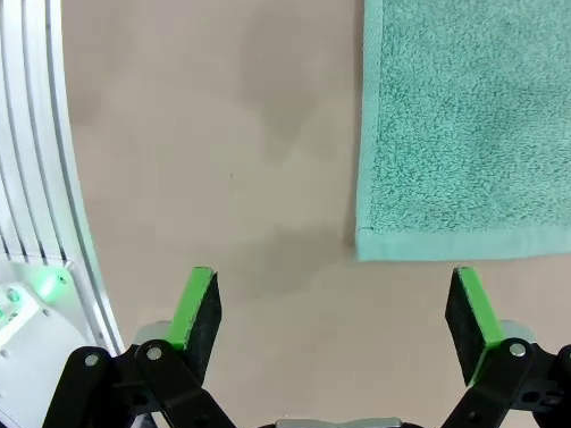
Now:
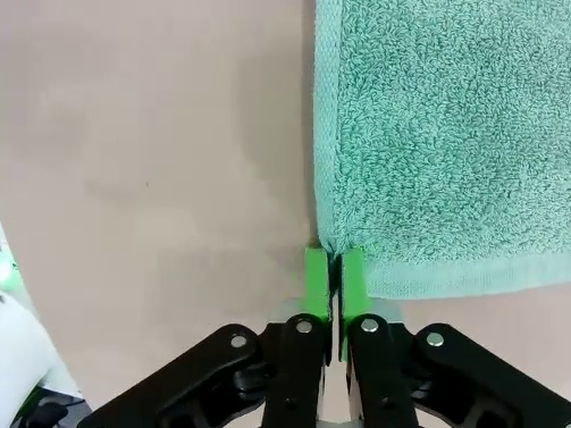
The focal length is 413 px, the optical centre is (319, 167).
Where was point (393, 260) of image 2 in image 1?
[423, 231]
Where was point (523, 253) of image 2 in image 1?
[525, 225]
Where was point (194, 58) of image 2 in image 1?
[276, 74]
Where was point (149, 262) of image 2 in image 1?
[226, 241]
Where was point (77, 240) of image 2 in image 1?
[163, 224]
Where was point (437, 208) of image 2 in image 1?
[455, 186]
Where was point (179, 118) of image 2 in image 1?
[263, 120]
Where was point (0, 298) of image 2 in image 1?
[45, 311]
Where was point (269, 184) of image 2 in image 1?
[329, 170]
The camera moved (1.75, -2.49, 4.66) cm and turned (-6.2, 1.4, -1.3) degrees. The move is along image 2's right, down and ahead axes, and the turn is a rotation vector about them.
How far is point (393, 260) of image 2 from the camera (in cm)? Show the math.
In image 1: (423, 231)
Lens distortion: small
Without the rotation = (423, 231) rotated by (6.2, -1.4, 1.3) degrees = (410, 188)
Disparity in y = 188 - 260 = -72 px
Pixels from centre = 188 - 167 = 21 px
Depth = (focal length × move down - pixels from centre × move ahead) / disparity = (413 × (-2.49) - 21 × 4.66) / (-72) = (-1028.37 - 97.86) / (-72) = -1126.23 / (-72) = 15.6 cm
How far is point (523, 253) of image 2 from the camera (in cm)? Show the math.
In image 1: (525, 225)
Lens distortion: too large to triangulate
Depth ≈ 15.8 cm
